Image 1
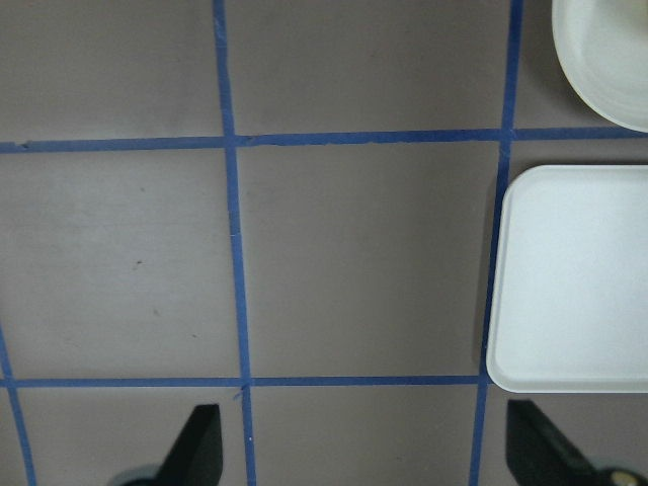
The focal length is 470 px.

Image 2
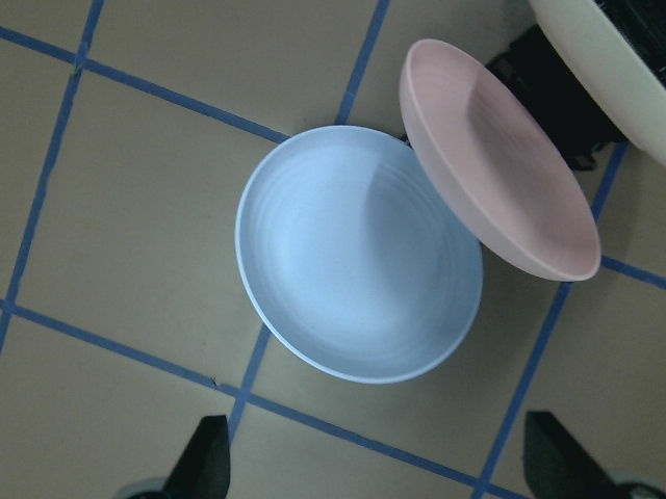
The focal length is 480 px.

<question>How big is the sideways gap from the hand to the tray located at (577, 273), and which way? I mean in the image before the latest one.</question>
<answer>22.1 cm to the right</answer>
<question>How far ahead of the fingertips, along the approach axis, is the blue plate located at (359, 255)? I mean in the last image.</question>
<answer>25.5 cm</answer>
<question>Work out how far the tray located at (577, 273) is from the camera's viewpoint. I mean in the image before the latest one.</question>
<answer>43.7 cm</answer>
